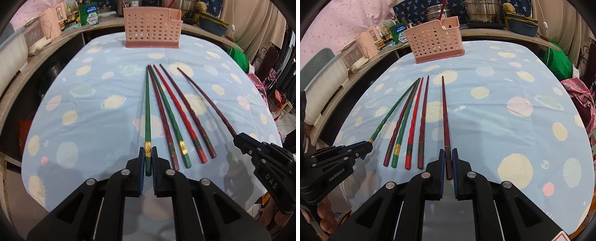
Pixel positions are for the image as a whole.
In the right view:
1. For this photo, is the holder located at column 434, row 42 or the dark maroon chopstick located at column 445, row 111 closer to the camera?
The dark maroon chopstick
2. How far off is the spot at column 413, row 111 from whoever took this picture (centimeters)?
21.7 centimeters
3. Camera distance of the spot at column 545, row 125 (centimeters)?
13.5 centimeters
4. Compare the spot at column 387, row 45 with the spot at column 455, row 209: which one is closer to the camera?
The spot at column 455, row 209
